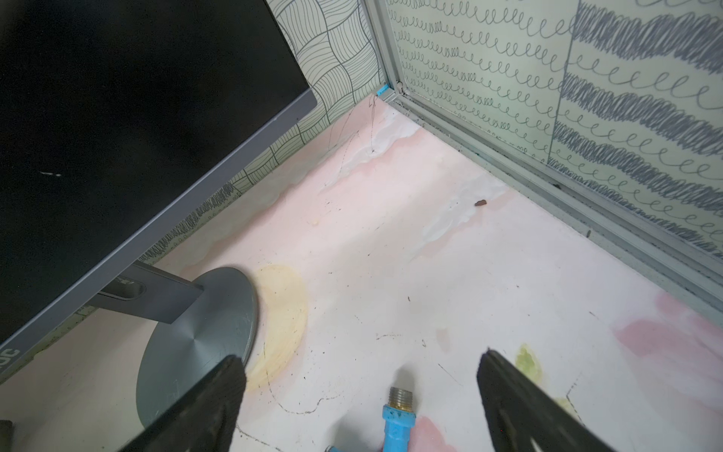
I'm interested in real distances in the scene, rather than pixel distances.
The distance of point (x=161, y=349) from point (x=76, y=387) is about 21.3 cm.
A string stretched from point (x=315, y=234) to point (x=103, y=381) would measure 40.9 cm.
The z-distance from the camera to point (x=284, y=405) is 27.1 cm.
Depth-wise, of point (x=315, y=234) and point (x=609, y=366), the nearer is point (x=609, y=366).
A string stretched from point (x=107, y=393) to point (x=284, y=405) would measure 33.3 cm.
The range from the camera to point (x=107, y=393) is 38.9 cm.
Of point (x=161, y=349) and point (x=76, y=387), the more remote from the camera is point (x=76, y=387).
